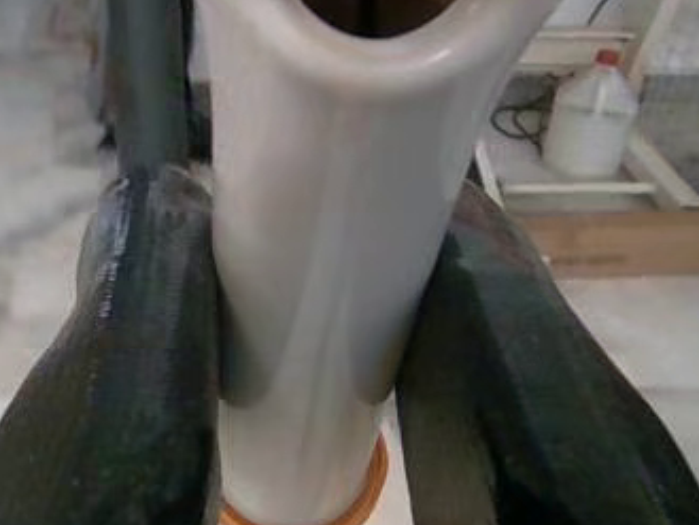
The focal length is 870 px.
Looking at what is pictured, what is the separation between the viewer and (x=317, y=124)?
0.204 feet

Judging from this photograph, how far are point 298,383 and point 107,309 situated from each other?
0.022 metres

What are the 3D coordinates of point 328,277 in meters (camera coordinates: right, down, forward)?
(-0.002, 0.001, 0.074)

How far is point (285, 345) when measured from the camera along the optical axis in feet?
0.268

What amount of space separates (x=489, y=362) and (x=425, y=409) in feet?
0.045

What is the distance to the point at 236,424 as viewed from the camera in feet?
0.313

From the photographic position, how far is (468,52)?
0.061 metres

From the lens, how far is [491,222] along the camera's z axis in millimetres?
89

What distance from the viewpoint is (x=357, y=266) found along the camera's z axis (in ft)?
0.241

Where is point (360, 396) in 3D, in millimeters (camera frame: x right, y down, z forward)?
(1, 13, 90)

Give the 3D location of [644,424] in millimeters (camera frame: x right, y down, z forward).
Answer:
(22, 12, 68)

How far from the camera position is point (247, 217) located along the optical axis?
72 mm

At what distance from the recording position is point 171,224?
8.3cm

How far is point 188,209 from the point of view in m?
0.085
